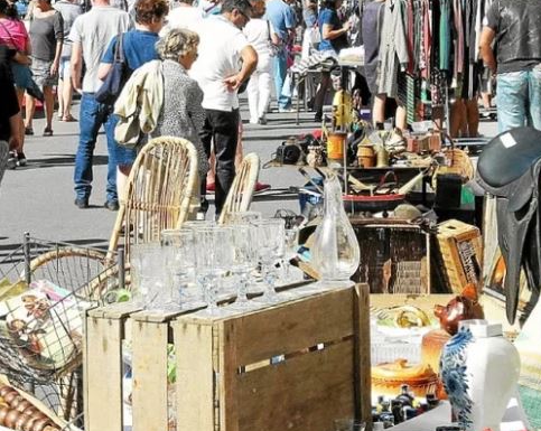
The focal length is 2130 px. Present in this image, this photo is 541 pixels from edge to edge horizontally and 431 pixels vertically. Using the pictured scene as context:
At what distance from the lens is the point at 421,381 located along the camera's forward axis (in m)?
6.52

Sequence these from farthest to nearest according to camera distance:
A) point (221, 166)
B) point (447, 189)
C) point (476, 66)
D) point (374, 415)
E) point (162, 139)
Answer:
point (476, 66) → point (221, 166) → point (447, 189) → point (162, 139) → point (374, 415)

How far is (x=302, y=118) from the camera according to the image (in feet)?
93.0

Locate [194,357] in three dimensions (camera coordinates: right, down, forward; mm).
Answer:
(-173, 323, 4818)

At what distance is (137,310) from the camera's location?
199 inches

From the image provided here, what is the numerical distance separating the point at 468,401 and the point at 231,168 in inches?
395

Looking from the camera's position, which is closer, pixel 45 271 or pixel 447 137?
pixel 45 271

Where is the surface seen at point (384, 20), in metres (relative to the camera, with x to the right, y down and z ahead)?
(1.29, -2.20, 24.02)

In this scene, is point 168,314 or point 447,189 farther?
point 447,189

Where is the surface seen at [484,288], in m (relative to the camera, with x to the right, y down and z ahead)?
(0.88, 0.30, 8.80)

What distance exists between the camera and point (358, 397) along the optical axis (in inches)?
219

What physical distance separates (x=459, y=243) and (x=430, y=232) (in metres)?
0.16

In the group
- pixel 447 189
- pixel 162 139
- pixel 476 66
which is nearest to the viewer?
pixel 162 139

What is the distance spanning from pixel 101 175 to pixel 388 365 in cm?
1483

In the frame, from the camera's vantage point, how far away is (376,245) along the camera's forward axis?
10.4 m

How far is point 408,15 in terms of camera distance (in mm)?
23367

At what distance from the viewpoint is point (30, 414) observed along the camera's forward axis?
6242mm

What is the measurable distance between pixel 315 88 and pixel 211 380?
24.2m

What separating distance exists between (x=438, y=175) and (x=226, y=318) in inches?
298

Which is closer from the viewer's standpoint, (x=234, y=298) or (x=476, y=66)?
(x=234, y=298)

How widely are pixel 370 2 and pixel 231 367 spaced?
21.0 meters

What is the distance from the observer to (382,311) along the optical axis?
8.21m

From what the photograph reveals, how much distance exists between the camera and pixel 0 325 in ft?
20.8
